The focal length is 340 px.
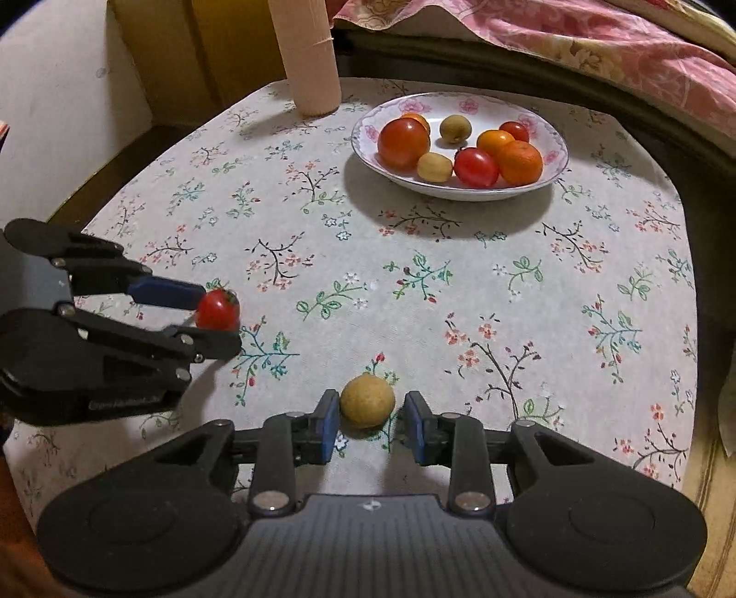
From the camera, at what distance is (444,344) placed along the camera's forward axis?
18.5cm

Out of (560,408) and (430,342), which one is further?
(430,342)

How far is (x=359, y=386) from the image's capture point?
0.462 ft

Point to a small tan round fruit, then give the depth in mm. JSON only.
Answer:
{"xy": [368, 401], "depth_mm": 137}

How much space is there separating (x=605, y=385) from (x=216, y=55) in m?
0.866

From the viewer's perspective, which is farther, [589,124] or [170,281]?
[589,124]

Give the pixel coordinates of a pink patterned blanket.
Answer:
(551, 41)

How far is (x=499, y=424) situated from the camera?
157 millimetres

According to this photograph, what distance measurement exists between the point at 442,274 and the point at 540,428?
14.1 centimetres

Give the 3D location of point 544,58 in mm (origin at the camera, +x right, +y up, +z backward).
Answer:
(162, 244, -220)

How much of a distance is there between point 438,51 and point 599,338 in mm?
354

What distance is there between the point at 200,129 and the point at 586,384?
0.508 m

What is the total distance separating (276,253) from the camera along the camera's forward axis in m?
0.237

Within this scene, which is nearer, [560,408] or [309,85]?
[560,408]

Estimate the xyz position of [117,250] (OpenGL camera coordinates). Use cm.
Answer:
(-15.0, 4.1, -15.8)

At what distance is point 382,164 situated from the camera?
0.838ft

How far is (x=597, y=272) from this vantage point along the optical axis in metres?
0.197

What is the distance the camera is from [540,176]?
217mm

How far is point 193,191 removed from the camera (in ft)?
0.973
